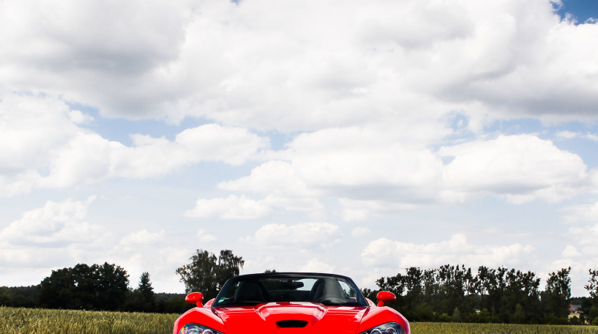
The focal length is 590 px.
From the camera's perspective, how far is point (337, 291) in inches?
283

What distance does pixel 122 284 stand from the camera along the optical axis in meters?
79.3

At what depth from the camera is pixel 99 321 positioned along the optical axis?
11438 millimetres

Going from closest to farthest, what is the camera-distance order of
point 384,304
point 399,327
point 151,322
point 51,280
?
point 399,327
point 384,304
point 151,322
point 51,280

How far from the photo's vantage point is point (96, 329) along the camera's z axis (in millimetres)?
9322

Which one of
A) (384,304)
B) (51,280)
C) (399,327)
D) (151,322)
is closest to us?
(399,327)

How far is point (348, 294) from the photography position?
720cm

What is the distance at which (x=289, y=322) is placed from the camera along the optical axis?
5.62 metres

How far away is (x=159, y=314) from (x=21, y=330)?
1449 centimetres

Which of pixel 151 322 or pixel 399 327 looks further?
pixel 151 322

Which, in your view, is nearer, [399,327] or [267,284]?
[399,327]

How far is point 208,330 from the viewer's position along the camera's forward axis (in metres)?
5.70

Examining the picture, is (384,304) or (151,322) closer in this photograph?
(384,304)

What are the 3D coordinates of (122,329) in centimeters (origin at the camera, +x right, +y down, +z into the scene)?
(-326, 300, 1086)

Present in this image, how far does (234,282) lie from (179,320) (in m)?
1.26

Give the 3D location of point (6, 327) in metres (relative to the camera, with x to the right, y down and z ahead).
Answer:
(-3.80, 2.09, 7.61)

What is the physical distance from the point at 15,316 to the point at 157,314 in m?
6.63

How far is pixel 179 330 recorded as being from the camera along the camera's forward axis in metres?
5.90

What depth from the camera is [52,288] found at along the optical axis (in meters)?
73.6

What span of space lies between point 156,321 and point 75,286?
66.4m

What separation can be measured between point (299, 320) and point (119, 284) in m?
78.5

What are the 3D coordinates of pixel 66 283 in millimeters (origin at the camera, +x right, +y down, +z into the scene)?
(-29576, 14916, 74808)

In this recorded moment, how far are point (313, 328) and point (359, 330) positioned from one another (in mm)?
438
